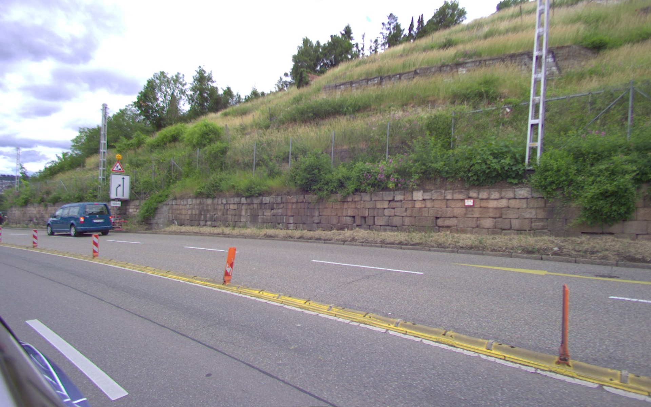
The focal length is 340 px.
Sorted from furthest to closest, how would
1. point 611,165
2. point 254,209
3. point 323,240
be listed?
point 254,209, point 323,240, point 611,165

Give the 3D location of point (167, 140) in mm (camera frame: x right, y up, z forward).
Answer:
(-13897, 5410, 30677)

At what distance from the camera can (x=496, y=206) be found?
31.9 ft

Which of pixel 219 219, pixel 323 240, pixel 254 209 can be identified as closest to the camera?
pixel 323 240

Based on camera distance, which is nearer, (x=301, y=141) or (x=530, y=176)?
(x=530, y=176)

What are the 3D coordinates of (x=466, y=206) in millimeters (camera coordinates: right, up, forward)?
(4437, -117, 10256)

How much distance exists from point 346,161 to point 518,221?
7684mm

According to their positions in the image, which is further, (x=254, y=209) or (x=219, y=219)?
(x=219, y=219)

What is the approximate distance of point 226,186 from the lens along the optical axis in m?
17.5

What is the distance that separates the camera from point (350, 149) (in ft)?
46.8

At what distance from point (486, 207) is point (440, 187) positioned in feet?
5.19

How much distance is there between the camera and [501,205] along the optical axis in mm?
9645

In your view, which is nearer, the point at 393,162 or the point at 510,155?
the point at 510,155

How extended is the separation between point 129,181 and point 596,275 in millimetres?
24399

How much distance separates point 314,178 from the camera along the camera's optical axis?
538 inches

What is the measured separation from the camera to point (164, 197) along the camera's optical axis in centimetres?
2082

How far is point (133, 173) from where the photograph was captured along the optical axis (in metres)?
23.8

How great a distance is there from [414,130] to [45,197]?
3004 cm

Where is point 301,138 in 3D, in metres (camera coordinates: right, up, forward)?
(-1.02, 3.36, 18.43)

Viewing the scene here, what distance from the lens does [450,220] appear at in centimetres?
1053

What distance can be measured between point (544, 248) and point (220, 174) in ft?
48.1

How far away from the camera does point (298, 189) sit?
46.9ft

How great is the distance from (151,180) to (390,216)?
18083 millimetres
